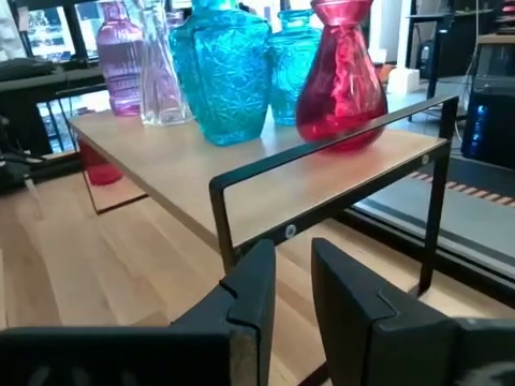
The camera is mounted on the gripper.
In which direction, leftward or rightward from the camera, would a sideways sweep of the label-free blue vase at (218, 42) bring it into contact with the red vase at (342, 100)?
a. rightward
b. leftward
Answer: a
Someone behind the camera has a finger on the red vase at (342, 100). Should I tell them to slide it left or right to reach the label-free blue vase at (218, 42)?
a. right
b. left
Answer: b
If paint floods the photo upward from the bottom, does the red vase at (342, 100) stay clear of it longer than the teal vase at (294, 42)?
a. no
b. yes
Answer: a
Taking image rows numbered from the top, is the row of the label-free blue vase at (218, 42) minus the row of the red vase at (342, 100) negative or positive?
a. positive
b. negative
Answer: b
